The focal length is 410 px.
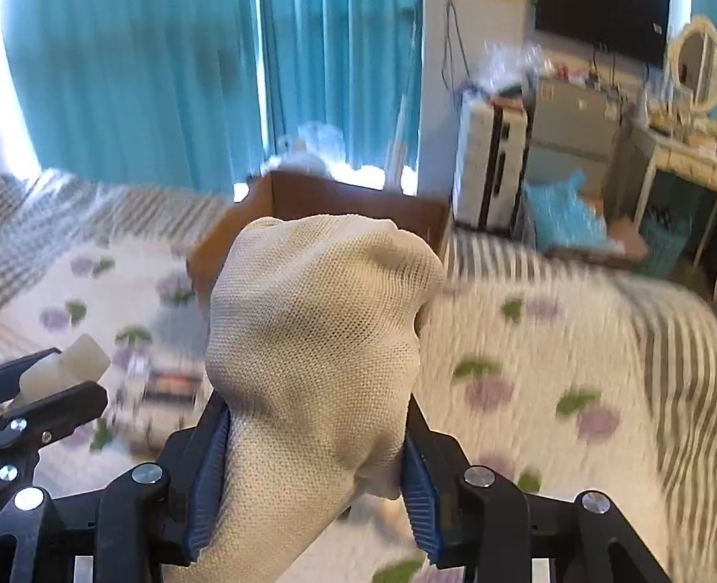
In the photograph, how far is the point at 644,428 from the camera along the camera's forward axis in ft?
0.986

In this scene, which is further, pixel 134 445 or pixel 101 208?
pixel 101 208

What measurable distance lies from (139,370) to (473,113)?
5.365ft

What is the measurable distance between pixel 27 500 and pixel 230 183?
2.160 m

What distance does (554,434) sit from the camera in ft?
1.092

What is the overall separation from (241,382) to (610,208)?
2184mm

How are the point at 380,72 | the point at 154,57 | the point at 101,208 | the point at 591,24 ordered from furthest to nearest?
the point at 380,72 → the point at 591,24 → the point at 154,57 → the point at 101,208

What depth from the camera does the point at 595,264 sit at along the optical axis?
1.355m

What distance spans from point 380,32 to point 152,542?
228.2 centimetres

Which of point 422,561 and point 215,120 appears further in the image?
point 215,120

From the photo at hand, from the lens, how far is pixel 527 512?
0.224ft

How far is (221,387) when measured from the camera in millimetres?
100

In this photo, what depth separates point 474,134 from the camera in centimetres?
161.9

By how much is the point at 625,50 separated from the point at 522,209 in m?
1.043

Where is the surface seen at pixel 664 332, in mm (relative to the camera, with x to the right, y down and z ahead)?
(330, 43, 347)

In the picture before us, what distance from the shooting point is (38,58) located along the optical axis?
783mm

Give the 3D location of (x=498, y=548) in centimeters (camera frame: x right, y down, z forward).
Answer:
(2.6, 4.5, 6.0)

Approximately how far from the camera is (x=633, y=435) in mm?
300

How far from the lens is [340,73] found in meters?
2.013

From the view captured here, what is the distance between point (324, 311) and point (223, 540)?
0.063 metres

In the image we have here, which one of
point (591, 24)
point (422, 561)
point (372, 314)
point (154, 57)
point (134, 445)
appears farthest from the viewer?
point (591, 24)

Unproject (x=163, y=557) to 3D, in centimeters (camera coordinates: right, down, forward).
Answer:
(-3.7, 5.3, 6.2)

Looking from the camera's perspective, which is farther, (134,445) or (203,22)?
(203,22)
